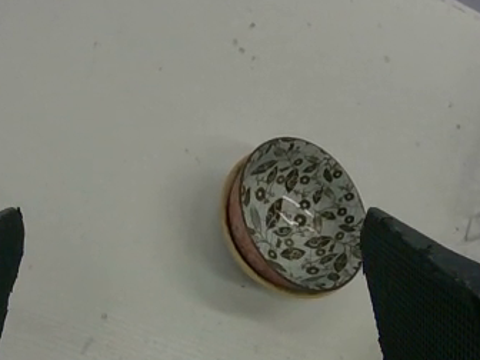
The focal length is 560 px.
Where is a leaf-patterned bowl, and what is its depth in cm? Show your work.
Pixel: (295, 213)
Endpoints: (288, 294), (298, 138)
Size in pixels = sqrt((298 - 288)^2 + (294 - 138)^2) = 156 px
Physical size: about 11.9 cm
Depth = focal length * physical size / size in pixels = 560 * 11.9 / 156 = 42.7 cm
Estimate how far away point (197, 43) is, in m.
0.53
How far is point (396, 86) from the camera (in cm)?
60.7
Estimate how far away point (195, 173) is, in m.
0.47
